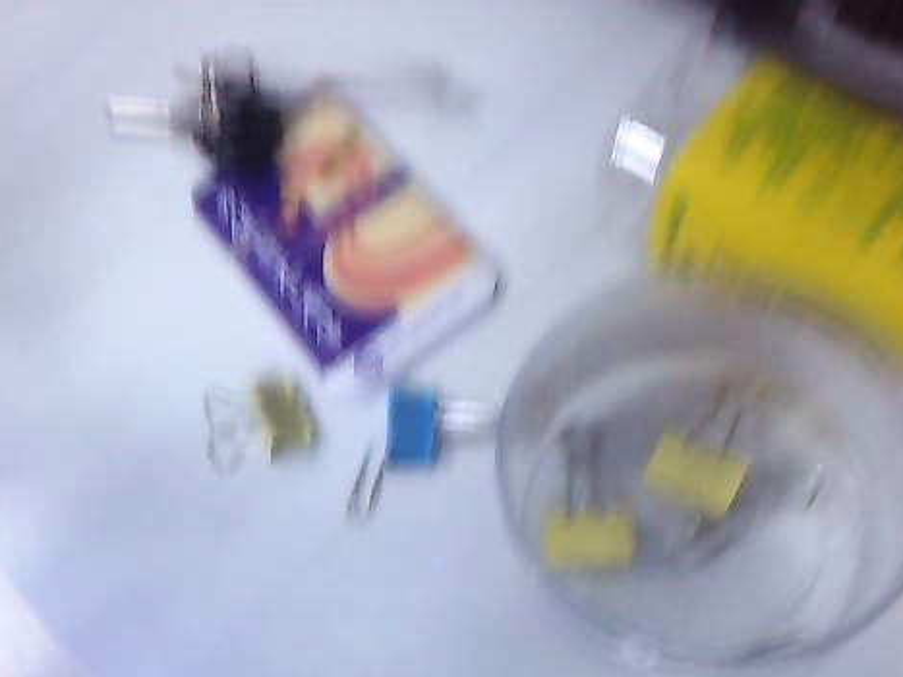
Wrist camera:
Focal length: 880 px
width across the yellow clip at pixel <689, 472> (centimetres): 1.8
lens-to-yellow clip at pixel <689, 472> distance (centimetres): 25.1
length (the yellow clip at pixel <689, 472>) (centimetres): 2.6
